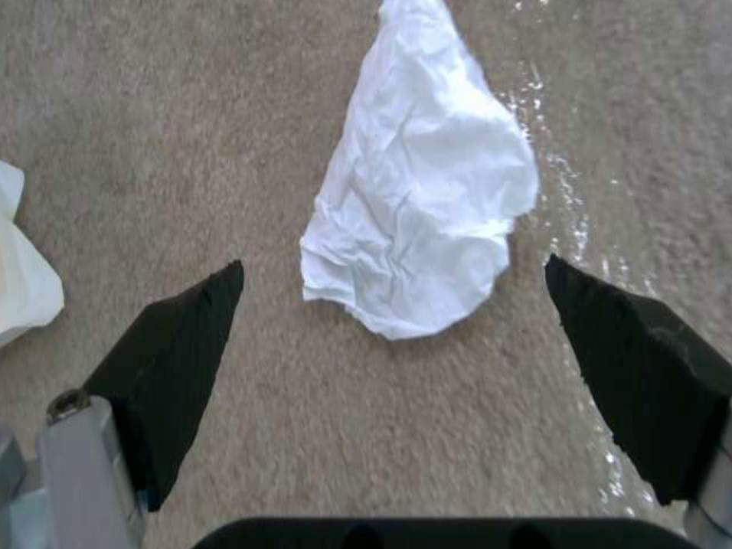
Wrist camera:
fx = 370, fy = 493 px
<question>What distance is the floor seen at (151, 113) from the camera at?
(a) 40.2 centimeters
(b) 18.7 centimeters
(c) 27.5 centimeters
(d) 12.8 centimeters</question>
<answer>(b)</answer>
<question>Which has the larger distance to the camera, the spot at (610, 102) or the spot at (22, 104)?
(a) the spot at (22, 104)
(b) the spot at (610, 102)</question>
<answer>(a)</answer>
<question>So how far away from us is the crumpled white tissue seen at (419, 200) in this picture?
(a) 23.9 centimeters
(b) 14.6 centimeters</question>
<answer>(b)</answer>
